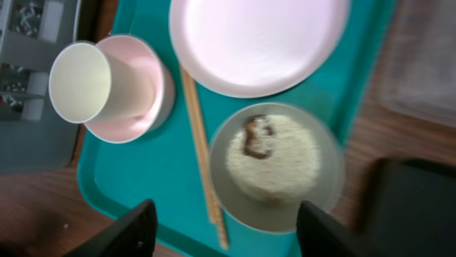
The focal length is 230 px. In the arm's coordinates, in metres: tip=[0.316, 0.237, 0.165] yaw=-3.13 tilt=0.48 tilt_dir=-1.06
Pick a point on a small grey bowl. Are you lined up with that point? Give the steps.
Small grey bowl: pixel (269, 218)
Going straight down, the gripper lands at: (261, 160)
Error right in the image ≈ 0.009 m
Error up in the image ≈ -0.053 m
Image right, in the arm's axes = (cos(yaw), sin(yaw)) = (cos(-3.13), sin(-3.13)) = (-1.000, -0.012)
Image up, in the arm's axes = (-sin(yaw), cos(yaw)) = (0.012, -1.000)
Move = error right · image right + error up · image up = 0.009 · (-1.000, -0.012) + (-0.053) · (0.012, -1.000) = (-0.010, 0.053) m
Target = tip + move = (0.316, 0.237) + (-0.010, 0.053) = (0.306, 0.290) m
Distance to move = √((-0.010)² + 0.053²) = 0.054 m
Lined up (within 0.02 m)? 0.054 ≥ 0.02, so no
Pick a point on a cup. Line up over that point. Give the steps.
Cup: pixel (100, 91)
Going straight down, the gripper lands at: (261, 160)
Error right in the image ≈ -0.145 m
Error up in the image ≈ 0.068 m
Image right, in the arm's axes = (cos(yaw), sin(yaw)) = (cos(-3.13), sin(-3.13)) = (-1.000, -0.012)
Image up, in the arm's axes = (-sin(yaw), cos(yaw)) = (0.012, -1.000)
Move = error right · image right + error up · image up = -0.145 · (-1.000, -0.012) + 0.068 · (0.012, -1.000) = (0.146, -0.066) m
Target = tip + move = (0.316, 0.237) + (0.146, -0.066) = (0.462, 0.171) m
Distance to move = √(0.146² + (-0.066)²) = 0.160 m
Already lined up (within 0.02 m)? 0.160 ≥ 0.02, so no
